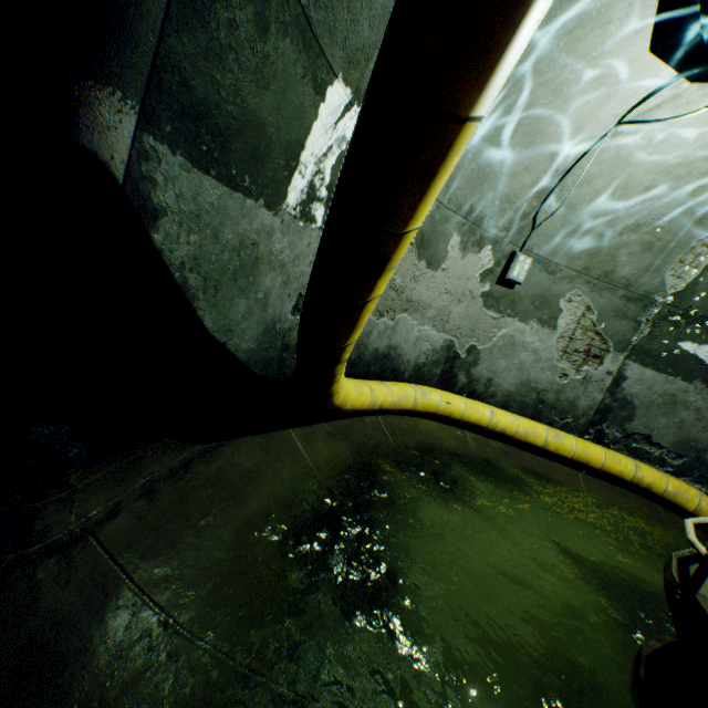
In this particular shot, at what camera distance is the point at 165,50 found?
1319 mm

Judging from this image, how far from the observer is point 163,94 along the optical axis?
4.55 ft

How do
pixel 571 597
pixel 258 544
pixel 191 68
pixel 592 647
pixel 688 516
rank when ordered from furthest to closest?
pixel 688 516
pixel 571 597
pixel 592 647
pixel 258 544
pixel 191 68

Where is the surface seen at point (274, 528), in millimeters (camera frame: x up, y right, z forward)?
(-1250, -567, 2539)

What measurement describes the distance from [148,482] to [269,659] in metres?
1.16

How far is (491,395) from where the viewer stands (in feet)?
19.2

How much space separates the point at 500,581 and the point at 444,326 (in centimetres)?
326

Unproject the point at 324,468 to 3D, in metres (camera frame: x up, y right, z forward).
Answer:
(-1.13, -0.29, 3.49)

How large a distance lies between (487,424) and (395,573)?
10.7 feet

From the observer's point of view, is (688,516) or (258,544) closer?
(258,544)

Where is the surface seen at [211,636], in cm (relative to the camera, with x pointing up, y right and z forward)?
(-138, -70, 173)

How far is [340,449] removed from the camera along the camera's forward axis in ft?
12.8

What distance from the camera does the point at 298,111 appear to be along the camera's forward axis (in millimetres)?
2254

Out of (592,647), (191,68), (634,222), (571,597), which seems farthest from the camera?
(634,222)

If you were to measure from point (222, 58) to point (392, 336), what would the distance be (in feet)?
12.2

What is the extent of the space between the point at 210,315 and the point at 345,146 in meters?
1.80

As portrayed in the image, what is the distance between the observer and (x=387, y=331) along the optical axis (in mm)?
4852

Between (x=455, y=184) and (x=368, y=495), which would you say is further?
(x=455, y=184)

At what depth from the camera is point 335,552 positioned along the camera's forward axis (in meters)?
2.59

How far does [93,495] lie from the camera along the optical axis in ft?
5.76

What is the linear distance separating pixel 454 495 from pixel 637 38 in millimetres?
4750

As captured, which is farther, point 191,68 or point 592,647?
point 592,647

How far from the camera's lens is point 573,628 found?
9.43ft
